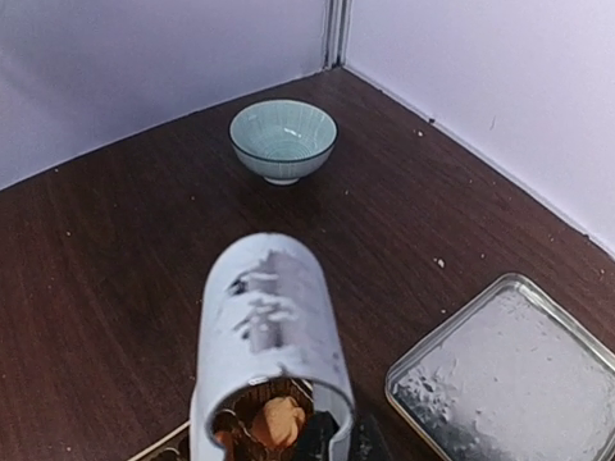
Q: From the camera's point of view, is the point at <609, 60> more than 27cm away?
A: Yes
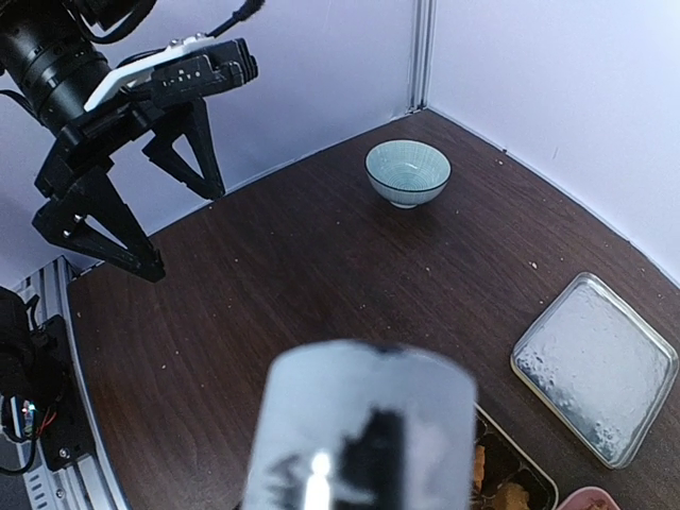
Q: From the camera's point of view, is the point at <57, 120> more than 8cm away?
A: Yes
